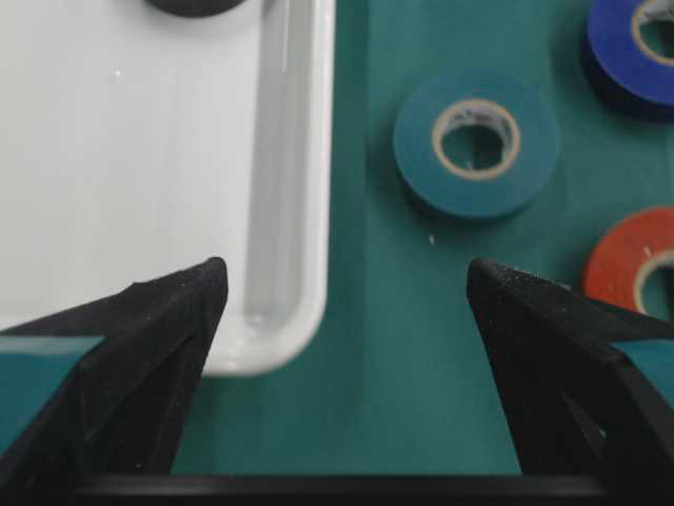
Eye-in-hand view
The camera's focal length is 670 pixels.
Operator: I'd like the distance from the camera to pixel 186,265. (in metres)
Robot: The camera is 0.302 metres from pixel 186,265.
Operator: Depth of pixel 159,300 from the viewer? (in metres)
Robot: Estimated at 0.112 metres.
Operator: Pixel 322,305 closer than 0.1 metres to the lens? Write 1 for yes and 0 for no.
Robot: 0
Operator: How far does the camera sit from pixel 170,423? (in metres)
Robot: It's roughly 0.127 metres from the lens.
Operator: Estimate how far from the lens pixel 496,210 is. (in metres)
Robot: 0.280 metres from the camera.
